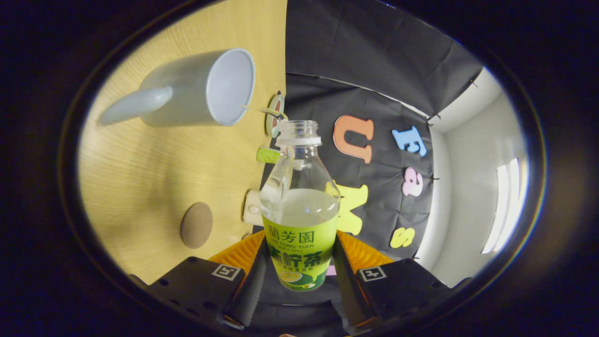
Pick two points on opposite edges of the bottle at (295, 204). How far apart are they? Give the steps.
Physical size ≈ 5.5 cm
Opposite edges: (260, 200), (338, 209)
Size in the image = √((338 − 260)² + (209 − 200)²) = 79 px
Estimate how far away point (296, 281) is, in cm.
10.9
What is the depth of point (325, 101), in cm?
83.9
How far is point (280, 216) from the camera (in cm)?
9.3
